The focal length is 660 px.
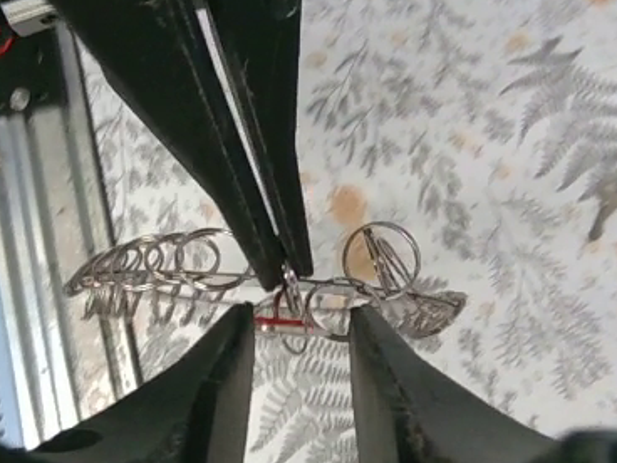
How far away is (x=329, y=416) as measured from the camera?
482 millimetres

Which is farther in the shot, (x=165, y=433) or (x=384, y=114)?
(x=384, y=114)

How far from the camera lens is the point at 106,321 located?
1.623ft

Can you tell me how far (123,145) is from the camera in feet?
1.69

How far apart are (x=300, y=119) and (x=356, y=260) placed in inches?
4.69

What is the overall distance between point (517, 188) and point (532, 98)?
75 mm

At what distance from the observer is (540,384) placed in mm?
485

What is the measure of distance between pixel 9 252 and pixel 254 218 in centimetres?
41.0

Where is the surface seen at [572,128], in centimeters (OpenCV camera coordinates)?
(20.8, -8.1, 51.7)

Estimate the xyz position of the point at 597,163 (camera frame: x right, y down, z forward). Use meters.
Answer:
(0.226, -0.053, 0.513)

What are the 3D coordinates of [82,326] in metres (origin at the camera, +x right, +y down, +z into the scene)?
(-0.170, 0.071, 0.493)

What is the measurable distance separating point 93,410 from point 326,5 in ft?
1.19

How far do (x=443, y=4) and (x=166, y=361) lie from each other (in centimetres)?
35.8

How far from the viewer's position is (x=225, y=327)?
128 millimetres

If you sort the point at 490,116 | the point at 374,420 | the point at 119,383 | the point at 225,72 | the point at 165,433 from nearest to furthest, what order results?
1. the point at 165,433
2. the point at 374,420
3. the point at 225,72
4. the point at 119,383
5. the point at 490,116

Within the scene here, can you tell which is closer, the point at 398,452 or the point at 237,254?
the point at 398,452

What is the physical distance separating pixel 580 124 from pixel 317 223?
223 millimetres

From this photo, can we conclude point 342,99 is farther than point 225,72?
Yes

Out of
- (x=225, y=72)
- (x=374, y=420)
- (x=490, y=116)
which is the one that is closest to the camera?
(x=374, y=420)

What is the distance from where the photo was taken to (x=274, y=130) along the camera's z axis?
0.14 metres

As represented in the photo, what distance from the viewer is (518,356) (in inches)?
19.25

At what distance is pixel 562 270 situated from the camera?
49.9 cm

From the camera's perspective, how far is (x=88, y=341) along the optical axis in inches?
19.33
